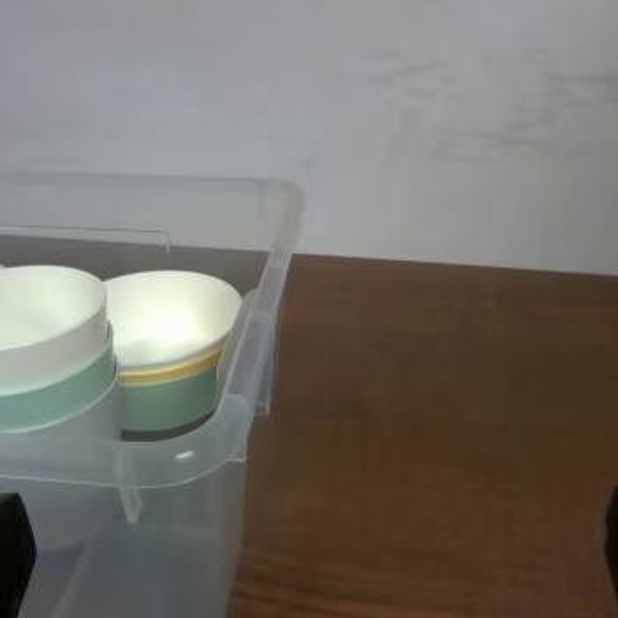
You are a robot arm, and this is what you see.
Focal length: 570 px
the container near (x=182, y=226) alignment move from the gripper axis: left: 0.090 meters, down: 0.042 meters
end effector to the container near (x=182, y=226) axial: 0.328 meters
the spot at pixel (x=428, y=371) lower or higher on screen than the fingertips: higher
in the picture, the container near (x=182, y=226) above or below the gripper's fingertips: above
